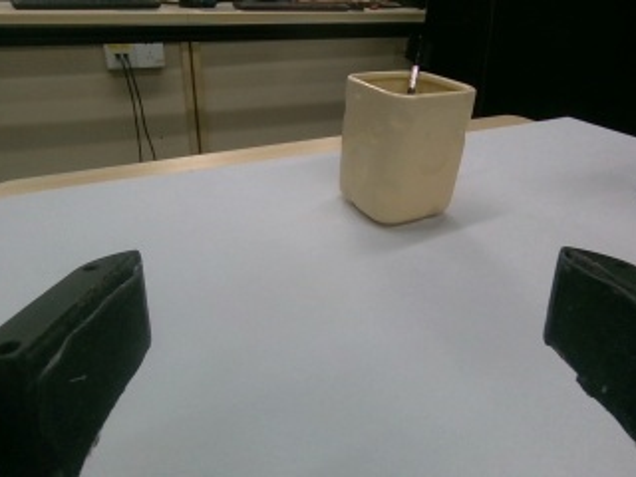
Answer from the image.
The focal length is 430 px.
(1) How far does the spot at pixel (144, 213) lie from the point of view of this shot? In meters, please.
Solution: 0.362
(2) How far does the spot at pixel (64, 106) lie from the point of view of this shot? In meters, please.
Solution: 1.261
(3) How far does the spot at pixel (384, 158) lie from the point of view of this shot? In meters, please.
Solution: 0.328
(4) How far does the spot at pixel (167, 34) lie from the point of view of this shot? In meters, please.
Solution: 0.994
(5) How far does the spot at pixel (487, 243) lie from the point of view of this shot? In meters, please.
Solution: 0.347
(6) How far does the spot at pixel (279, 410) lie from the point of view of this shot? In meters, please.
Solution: 0.205
